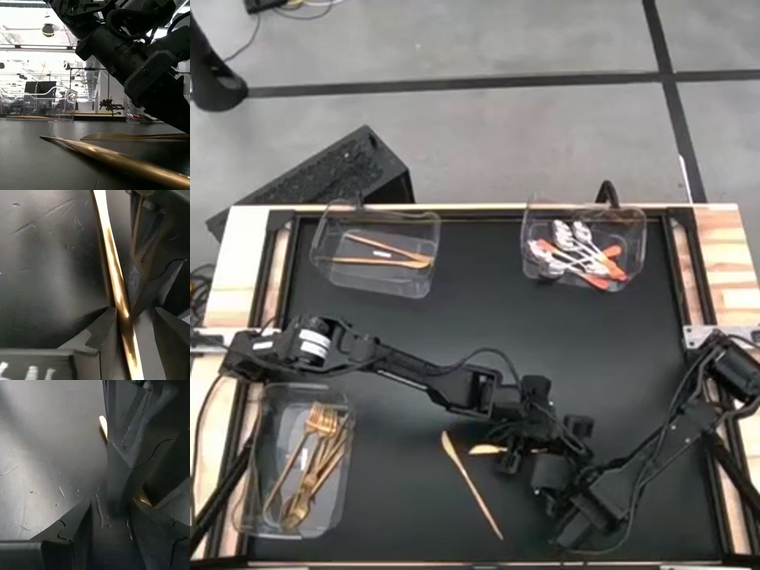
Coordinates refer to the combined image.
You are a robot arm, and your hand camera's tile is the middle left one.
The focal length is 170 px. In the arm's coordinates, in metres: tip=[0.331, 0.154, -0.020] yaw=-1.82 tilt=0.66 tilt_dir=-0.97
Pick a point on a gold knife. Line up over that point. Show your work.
Gold knife: at (116, 290)
Spot straight below the gripper: (134, 314)
Error right in the picture ≈ -0.011 m
Error up in the picture ≈ 0.016 m
Picture right, in the arm's axes = (cos(yaw), sin(yaw)) = (cos(-1.82), sin(-1.82)) = (-0.247, -0.969)
Picture up, in the arm's axes = (-sin(yaw), cos(yaw)) = (0.969, -0.247)
Move = error right * picture right + error up * picture up = -0.011 * (-0.247, -0.969) + 0.016 * (0.969, -0.247) = (0.018, 0.007) m
Goal = tip + move = (0.331, 0.154) + (0.018, 0.007) = (0.349, 0.161) m
Length of the move = sqrt(0.018^2 + 0.007^2) = 0.019 m
Lined up already (within 0.02 m)? 0.019 < 0.02, so yes
